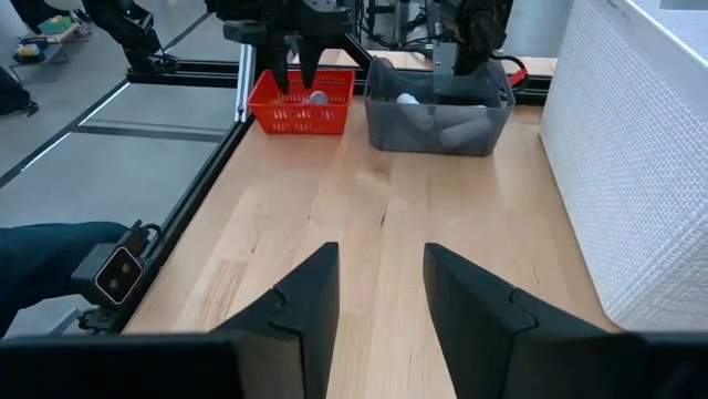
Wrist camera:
Q1. When you look at this photo, can you tell me which of the two, pixel (379, 348) or pixel (43, 184), is positioned farther away from the camera that took it?
A1. Pixel (43, 184) is further away.

Q2. What distance separates pixel (367, 169) from the camera in centimeters?
A2. Approximately 48.3 cm.

Q3. Based on this photo, what's the distance between pixel (379, 348) and pixel (264, 82) in centimeters?
A3. I'd say 42.4 cm.

Q4. Estimate the distance from the camera to pixel (335, 145). [centimeters]
A4. 52.0 cm.

Q5. Let me know whether pixel (339, 214) is farther from the camera than 87 cm.
A5. No

Q6. How do pixel (387, 111) and pixel (264, 82) compare, which is closer to the camera?
A6. Pixel (387, 111) is nearer.

